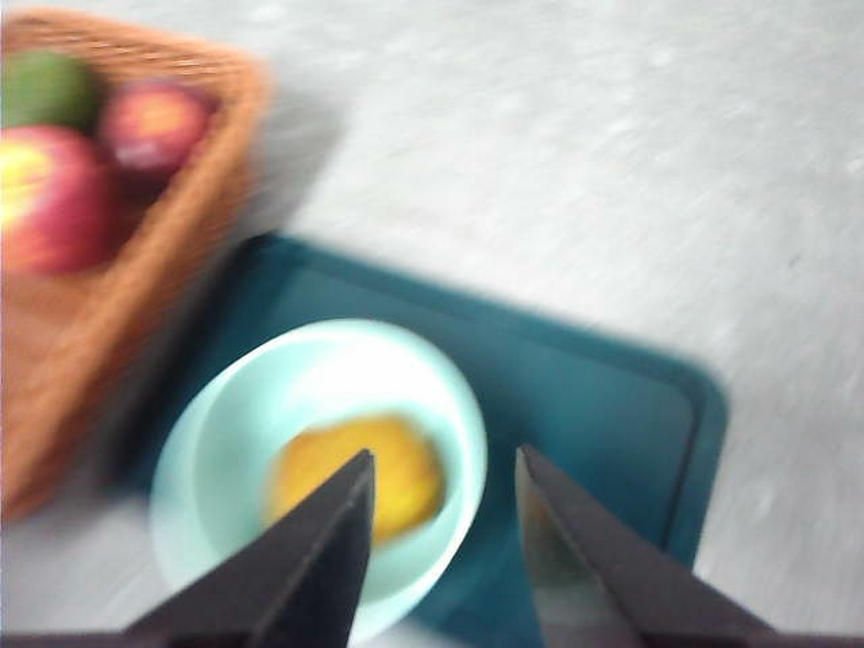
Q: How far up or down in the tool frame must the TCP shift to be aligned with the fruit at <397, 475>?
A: down by 73 mm
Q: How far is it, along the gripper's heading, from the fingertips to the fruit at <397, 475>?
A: 101 mm
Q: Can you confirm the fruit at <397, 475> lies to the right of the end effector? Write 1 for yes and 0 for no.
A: 0
